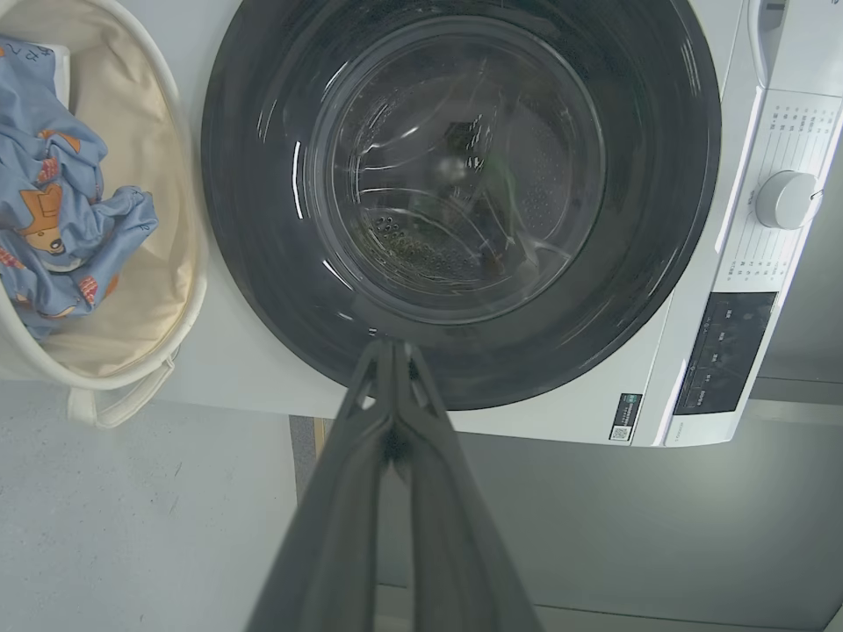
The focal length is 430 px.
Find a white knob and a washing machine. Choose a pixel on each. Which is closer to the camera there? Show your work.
White knob: at (787, 204), depth ≈ 41.4 cm
Washing machine: at (517, 183), depth ≈ 46.8 cm
Compare the depths: 41.4 < 46.8
Answer: white knob
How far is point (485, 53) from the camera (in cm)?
42.5
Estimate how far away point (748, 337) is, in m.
0.476
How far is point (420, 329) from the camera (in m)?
0.513
